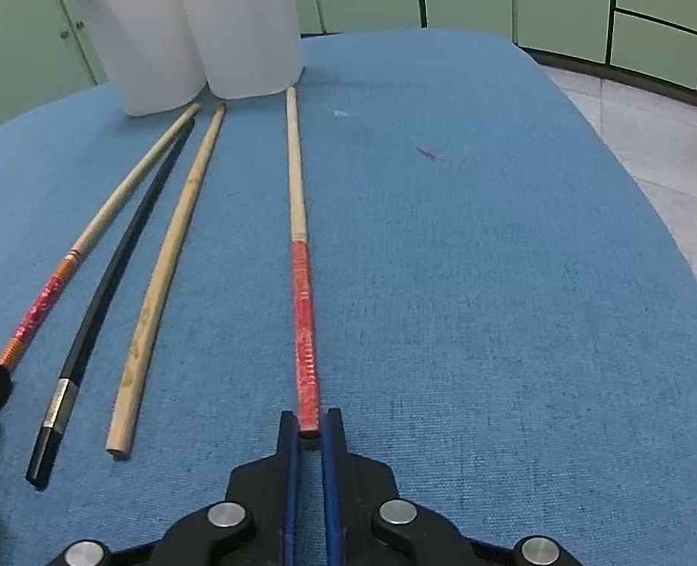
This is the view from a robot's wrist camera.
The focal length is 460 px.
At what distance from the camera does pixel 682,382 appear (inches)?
4.6 inches

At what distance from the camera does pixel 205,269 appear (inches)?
7.0 inches

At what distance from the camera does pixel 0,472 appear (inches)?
4.7 inches

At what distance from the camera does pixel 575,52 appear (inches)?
55.3 inches

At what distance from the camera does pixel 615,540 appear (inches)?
3.6 inches

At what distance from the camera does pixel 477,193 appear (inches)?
7.5 inches

